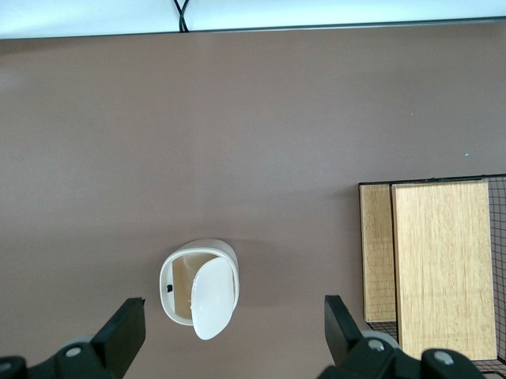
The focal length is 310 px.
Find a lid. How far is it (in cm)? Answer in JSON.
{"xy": [213, 282], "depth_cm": 49.7}
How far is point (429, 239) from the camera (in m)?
0.477
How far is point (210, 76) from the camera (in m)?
0.638
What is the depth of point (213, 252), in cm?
51.1
